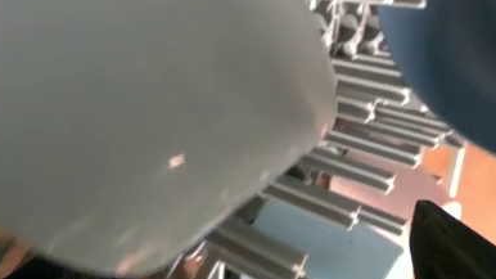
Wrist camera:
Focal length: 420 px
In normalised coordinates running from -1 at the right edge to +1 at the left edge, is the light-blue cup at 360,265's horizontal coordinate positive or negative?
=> negative
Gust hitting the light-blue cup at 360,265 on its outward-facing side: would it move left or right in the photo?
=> left
